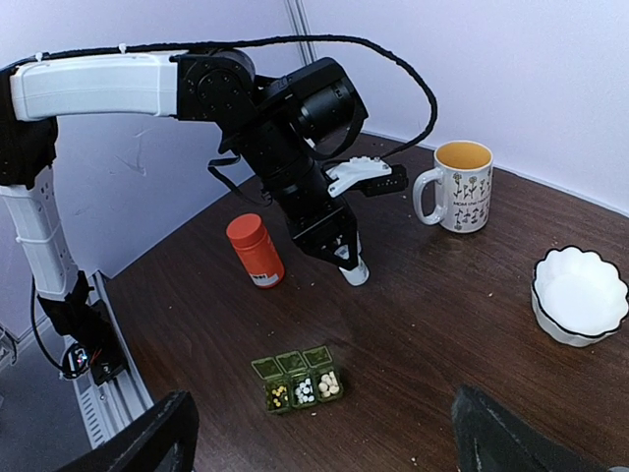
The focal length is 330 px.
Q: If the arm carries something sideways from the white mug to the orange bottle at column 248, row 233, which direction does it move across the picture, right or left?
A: left
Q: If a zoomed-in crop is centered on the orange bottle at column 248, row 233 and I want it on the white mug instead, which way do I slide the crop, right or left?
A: right
